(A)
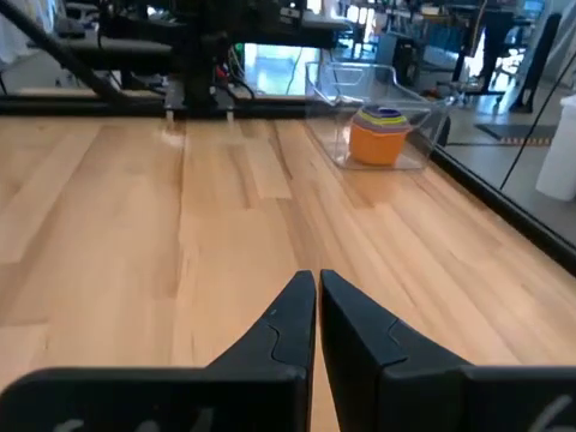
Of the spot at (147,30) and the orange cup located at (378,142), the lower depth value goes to the orange cup located at (378,142).
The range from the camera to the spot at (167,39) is 68.7 centimetres.
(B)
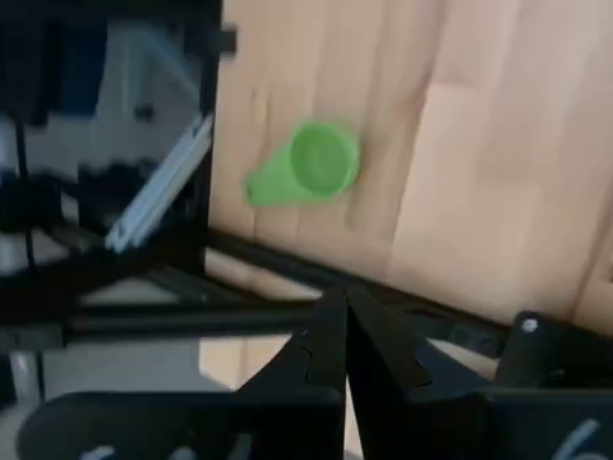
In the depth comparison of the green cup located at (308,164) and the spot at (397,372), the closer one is the spot at (397,372).
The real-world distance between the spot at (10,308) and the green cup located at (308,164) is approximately 22.8 centimetres.
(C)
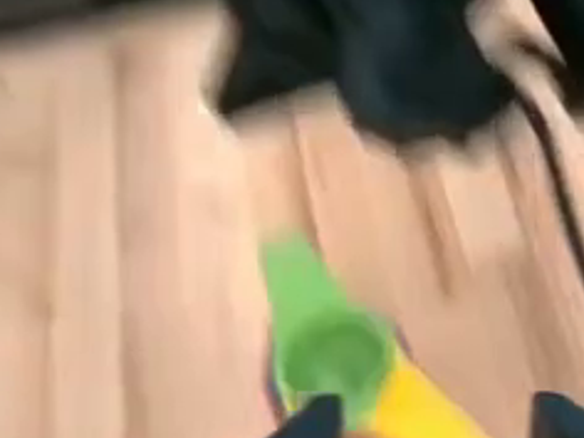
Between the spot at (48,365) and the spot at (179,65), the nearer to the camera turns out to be the spot at (48,365).
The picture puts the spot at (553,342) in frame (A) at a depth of 31.9 centimetres.
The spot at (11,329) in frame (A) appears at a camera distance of 28.2 centimetres.
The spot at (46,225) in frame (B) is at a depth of 52.0 centimetres.
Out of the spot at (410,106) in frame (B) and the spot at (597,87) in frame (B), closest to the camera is the spot at (597,87) in frame (B).
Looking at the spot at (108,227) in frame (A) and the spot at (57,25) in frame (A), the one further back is the spot at (57,25) in frame (A).
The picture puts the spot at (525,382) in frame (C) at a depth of 47.3 centimetres.
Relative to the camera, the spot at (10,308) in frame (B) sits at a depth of 25.5 centimetres.
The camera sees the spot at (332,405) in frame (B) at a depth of 3.5 centimetres.
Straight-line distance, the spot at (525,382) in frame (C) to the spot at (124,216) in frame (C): 30.3 centimetres.
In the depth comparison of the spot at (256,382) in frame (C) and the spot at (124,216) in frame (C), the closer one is the spot at (256,382) in frame (C).
